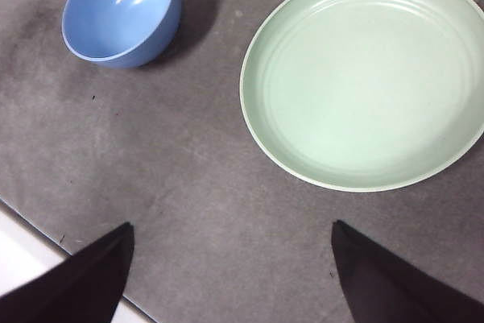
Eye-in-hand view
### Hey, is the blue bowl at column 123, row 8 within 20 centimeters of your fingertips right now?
No.

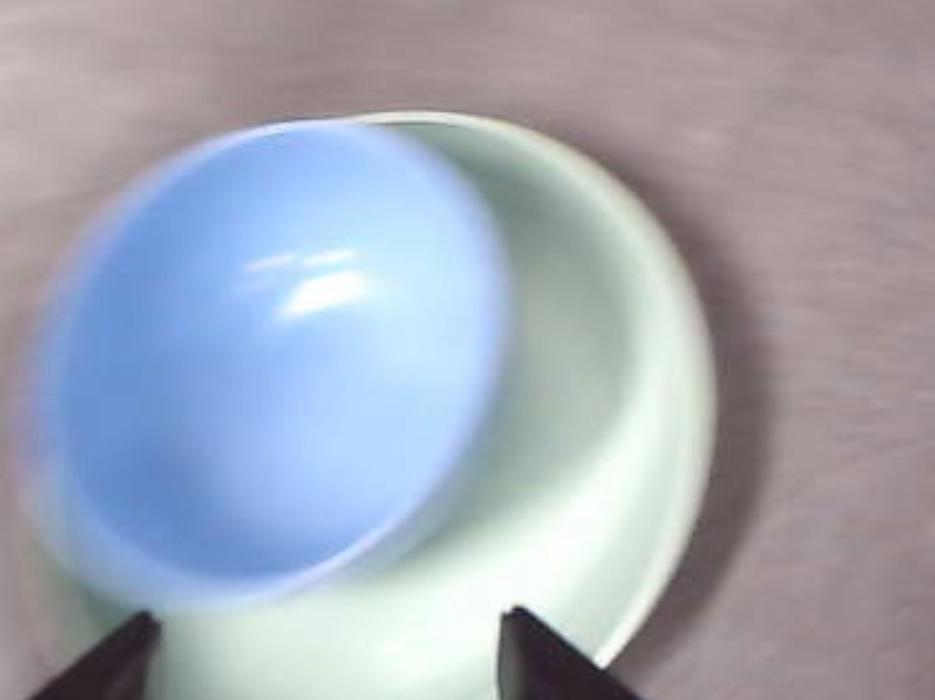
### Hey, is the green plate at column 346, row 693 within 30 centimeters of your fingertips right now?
Yes.

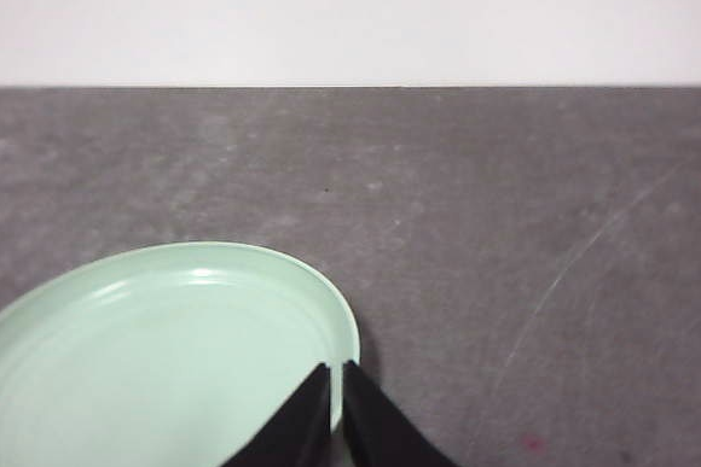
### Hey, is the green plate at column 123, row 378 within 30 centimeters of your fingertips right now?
Yes.

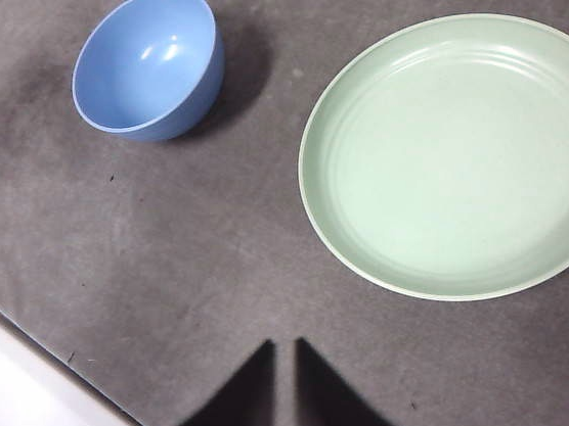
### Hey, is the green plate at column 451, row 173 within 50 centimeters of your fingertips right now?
Yes.

